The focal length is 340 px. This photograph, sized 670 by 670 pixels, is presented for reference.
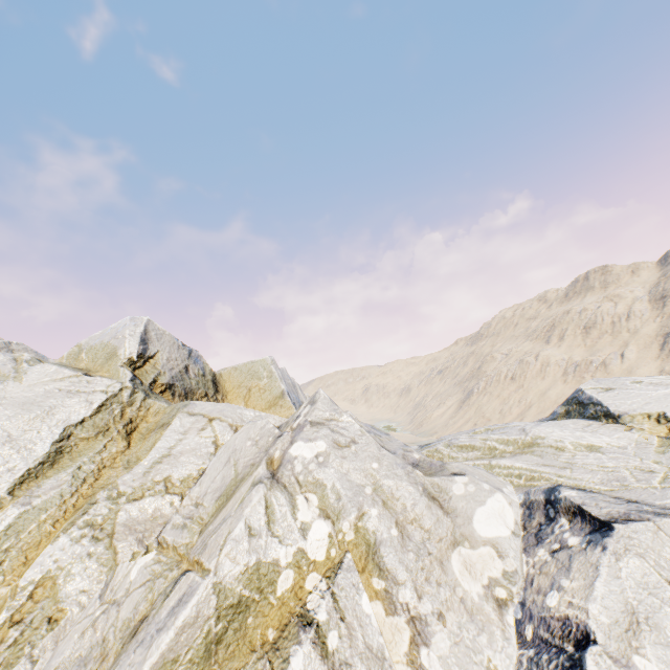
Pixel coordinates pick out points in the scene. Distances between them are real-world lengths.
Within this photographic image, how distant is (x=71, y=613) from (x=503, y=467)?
12423 mm

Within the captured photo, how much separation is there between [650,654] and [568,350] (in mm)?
79608

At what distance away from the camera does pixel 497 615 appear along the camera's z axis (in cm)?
402

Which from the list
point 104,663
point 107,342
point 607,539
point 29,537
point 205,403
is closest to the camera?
point 607,539

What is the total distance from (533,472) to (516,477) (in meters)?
0.57

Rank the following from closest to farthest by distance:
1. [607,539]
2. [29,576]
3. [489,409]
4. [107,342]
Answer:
[607,539] → [29,576] → [107,342] → [489,409]

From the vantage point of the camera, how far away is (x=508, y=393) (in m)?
67.6

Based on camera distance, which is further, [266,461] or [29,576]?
[29,576]

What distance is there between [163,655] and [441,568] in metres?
3.61

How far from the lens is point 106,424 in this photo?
35.3ft

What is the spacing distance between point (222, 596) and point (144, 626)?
68.0 inches

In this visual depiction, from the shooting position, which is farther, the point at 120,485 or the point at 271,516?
the point at 120,485

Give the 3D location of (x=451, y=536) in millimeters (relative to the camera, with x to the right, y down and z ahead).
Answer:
(1686, 2911, 4840)

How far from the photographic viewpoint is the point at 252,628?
459cm

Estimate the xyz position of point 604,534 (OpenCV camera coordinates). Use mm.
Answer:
(3728, 2758, 4633)

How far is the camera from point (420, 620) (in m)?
4.06

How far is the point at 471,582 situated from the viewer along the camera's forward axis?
14.3 ft

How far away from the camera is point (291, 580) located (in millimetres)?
4875

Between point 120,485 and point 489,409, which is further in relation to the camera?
point 489,409

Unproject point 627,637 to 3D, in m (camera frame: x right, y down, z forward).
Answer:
(3.29, 3.39, 3.77)

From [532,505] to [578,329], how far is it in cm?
8436

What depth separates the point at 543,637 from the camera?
4336 millimetres

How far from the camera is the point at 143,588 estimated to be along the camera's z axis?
6117 millimetres
